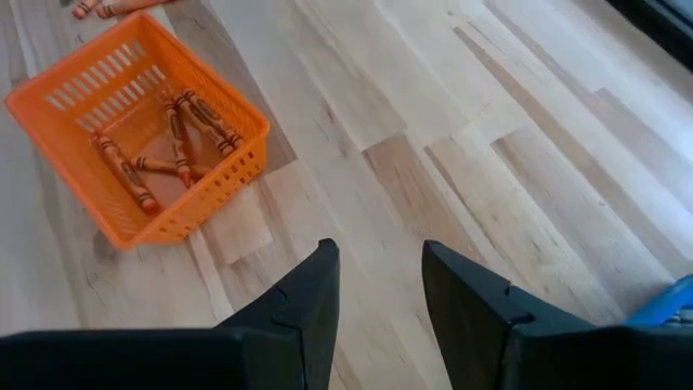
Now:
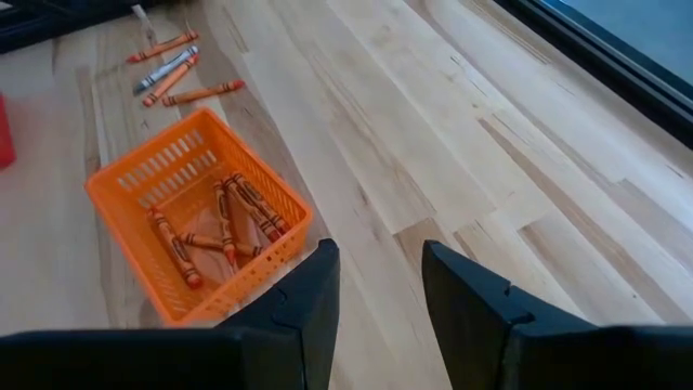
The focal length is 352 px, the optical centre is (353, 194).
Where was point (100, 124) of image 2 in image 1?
[23, 39]
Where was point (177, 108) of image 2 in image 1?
[115, 20]
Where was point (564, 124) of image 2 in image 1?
[544, 31]
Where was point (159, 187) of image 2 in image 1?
[101, 108]
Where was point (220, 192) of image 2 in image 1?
[171, 111]
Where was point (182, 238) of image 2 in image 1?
[132, 163]
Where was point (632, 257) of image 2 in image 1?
[603, 166]
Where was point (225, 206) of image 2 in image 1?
[178, 126]
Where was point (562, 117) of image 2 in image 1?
[543, 24]
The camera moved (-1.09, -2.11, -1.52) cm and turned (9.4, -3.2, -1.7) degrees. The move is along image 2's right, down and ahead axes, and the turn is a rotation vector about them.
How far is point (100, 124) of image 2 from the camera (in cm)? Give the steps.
Match in image 1: (23, 39)
Lens distortion: small
With the camera's turn undone = (23, 39) rotated by (-9.4, 3.2, 1.7) degrees = (78, 101)
Disparity in y = 101 - 124 = -23 px
Pixels from centre = 101 - 194 = -93 px
Depth = (focal length * move down - pixels from centre * move ahead) / disparity = (352 * (-2.11) - (-93) * (-1.52)) / (-23) = (-742.72 - 141.36) / (-23) = -884.08 / (-23) = 38.4 cm
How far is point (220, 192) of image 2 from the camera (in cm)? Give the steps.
Match in image 1: (171, 111)
Lens distortion: small
With the camera's turn undone = (171, 111) rotated by (-9.4, 3.2, 1.7) degrees = (201, 167)
Disparity in y = 167 - 192 = -25 px
Pixels from centre = 167 - 194 = -27 px
Depth = (focal length * move down - pixels from centre * move ahead) / disparity = (352 * (-2.11) - (-27) * (-1.52)) / (-25) = (-742.72 - 41.04) / (-25) = -783.76 / (-25) = 31.4 cm
